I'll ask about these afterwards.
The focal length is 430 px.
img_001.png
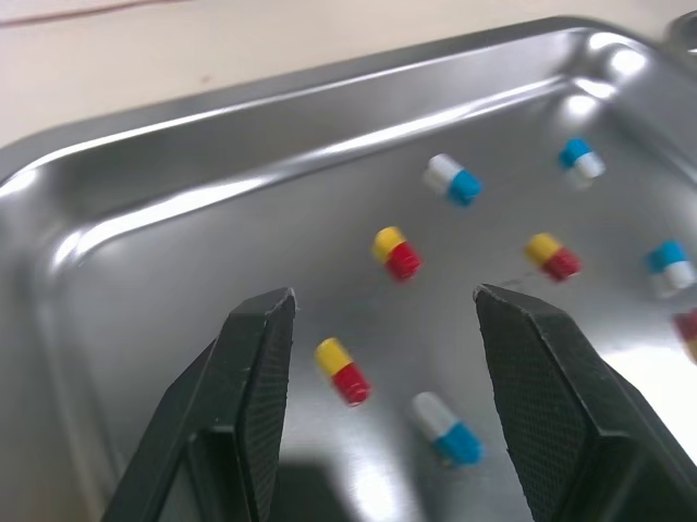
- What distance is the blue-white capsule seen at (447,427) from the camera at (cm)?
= 11.9
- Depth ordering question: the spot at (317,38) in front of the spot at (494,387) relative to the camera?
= Nope
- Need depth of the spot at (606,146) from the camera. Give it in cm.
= 20.1
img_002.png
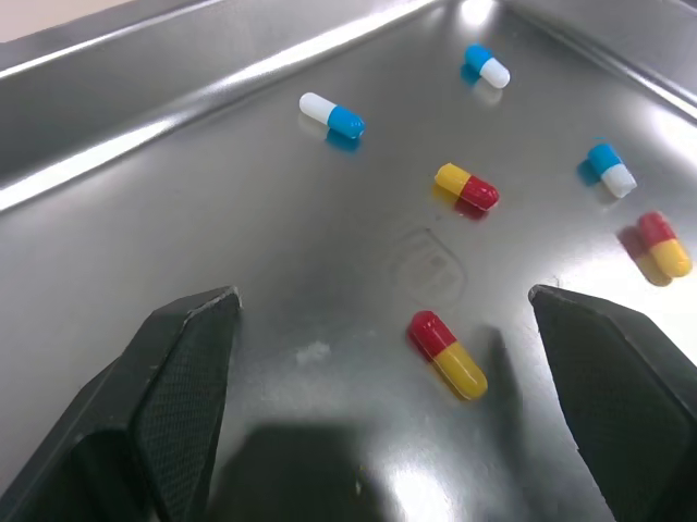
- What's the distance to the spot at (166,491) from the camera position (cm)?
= 6.3
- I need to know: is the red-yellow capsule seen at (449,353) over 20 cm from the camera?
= Nope
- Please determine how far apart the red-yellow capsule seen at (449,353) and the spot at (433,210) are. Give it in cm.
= 4.4
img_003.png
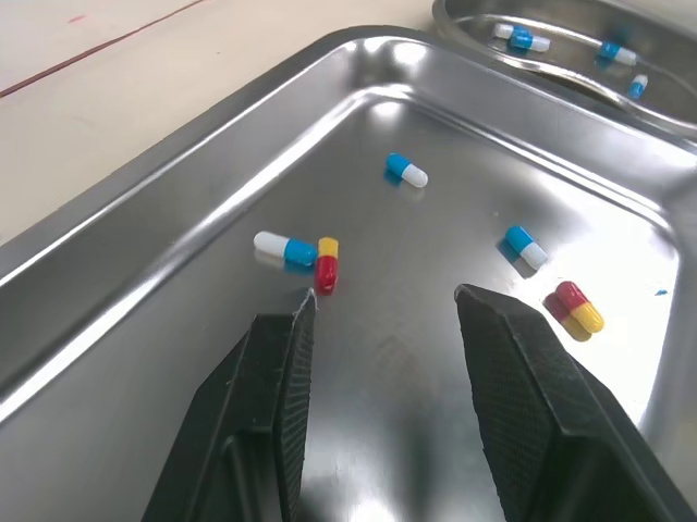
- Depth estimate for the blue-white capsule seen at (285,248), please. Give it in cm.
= 15.0
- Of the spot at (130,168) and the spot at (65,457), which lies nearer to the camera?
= spot at (65,457)
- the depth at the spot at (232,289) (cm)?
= 14.2
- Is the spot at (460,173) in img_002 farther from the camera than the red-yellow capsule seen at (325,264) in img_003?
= Nope
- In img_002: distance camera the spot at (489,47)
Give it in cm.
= 16.9
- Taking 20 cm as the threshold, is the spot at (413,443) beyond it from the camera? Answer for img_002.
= Nope
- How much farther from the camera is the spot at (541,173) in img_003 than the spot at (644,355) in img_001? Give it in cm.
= 5.3
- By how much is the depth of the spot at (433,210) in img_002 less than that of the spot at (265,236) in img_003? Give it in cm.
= 3.0
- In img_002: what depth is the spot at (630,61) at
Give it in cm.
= 16.8
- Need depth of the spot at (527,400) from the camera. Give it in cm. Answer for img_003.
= 6.3
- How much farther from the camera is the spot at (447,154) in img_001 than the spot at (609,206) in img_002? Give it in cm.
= 4.9
